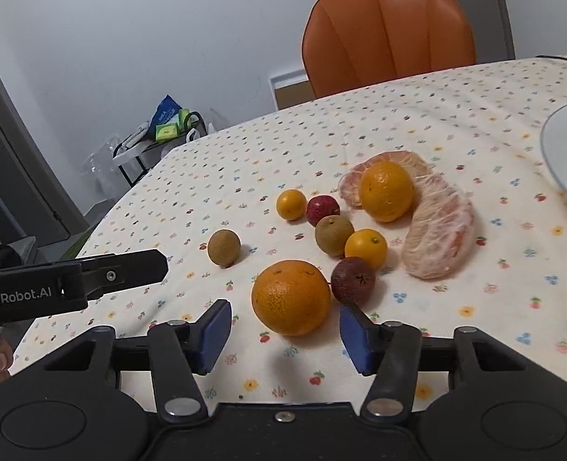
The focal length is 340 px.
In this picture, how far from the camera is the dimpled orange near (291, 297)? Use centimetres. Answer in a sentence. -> The dimpled orange near (291, 297) sits 17.0 centimetres from the camera.
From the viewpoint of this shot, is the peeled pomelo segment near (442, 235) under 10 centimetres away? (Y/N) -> N
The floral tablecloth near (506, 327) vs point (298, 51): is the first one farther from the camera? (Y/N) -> N
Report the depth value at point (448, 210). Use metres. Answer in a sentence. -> Point (448, 210) appears at a camera distance of 0.187 metres.
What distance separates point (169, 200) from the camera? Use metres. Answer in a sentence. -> Point (169, 200) is at a depth of 0.401 metres.
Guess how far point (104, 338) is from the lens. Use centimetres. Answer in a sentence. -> The range from the camera to point (104, 338) is 7.9 centimetres.
